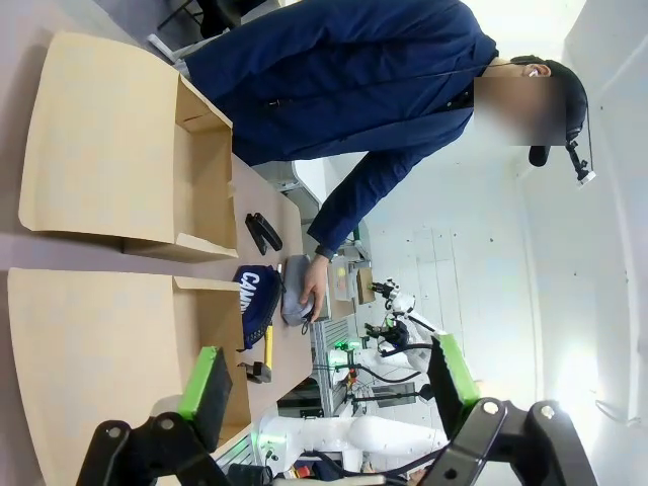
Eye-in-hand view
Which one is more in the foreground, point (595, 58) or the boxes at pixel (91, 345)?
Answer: The boxes at pixel (91, 345).
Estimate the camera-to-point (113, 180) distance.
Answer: 32.8 cm.
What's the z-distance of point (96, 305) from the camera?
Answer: 30.0 cm.
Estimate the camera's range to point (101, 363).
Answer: 29.1 cm.
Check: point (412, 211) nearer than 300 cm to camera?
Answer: No.
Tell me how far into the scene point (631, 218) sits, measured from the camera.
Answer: 181.0 cm.
